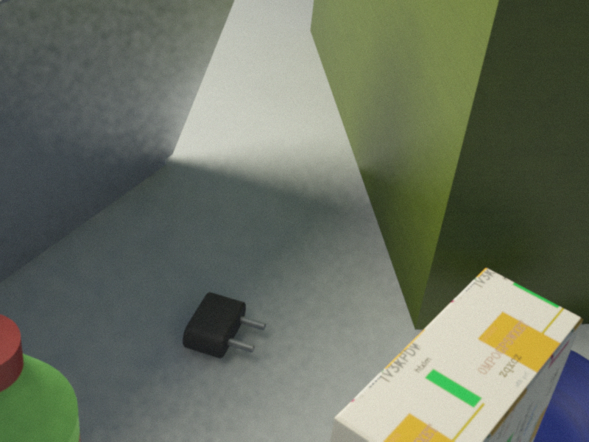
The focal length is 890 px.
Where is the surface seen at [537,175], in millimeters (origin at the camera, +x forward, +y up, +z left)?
(473, 24, -129)

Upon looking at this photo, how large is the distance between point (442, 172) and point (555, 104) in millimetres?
70

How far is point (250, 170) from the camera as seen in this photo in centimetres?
64.9

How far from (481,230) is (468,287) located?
208 millimetres

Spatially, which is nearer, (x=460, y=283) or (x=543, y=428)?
(x=543, y=428)

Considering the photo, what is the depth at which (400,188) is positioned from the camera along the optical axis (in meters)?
0.56

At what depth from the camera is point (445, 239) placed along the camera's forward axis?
492mm

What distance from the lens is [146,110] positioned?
1.784 feet

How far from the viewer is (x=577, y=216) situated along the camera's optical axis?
495mm

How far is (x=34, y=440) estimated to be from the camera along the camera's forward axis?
12.66 inches

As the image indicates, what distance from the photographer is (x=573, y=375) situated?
0.49 meters

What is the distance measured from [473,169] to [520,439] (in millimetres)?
199

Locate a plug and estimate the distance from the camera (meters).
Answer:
[218,325], 0.497 meters

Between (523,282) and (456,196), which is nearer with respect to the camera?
(456,196)

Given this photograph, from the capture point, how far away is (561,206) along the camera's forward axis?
1.605ft

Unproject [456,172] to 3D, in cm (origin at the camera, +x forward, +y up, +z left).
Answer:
(46.4, 2.5, -8.4)

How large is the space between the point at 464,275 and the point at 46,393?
0.865ft

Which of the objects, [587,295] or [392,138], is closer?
[587,295]
